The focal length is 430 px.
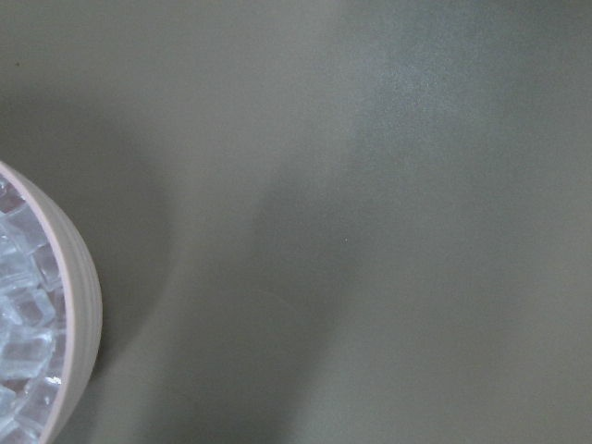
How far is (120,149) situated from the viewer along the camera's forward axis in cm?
29.5

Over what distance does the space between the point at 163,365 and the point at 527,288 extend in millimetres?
244

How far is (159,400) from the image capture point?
0.919 ft

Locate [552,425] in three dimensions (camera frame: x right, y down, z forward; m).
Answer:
(0.162, 0.130, 0.270)

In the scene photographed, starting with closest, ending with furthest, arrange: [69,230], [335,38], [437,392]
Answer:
[69,230] → [437,392] → [335,38]

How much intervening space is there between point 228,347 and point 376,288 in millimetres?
105

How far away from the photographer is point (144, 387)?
0.28 meters

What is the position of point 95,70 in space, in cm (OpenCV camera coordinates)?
(-14.2, -10.5, 30.0)

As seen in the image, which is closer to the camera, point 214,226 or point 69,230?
point 69,230

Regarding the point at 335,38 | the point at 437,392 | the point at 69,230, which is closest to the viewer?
the point at 69,230

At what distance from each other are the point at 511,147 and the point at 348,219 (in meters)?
0.12

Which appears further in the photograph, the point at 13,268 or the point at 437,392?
the point at 437,392

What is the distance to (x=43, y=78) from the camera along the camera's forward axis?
301 mm

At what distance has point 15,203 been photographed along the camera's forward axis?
0.802 feet

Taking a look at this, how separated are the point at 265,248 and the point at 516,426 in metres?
0.20

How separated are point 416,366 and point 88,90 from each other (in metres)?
0.29

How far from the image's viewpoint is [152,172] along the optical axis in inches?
11.52

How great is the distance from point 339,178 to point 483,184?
0.10 metres

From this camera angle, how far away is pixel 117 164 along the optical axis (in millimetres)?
294

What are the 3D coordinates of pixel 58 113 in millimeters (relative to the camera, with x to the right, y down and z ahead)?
(-167, -75, 298)

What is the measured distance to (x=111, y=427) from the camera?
0.918 feet

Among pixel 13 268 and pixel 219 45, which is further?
pixel 219 45

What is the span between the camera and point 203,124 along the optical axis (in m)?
0.29
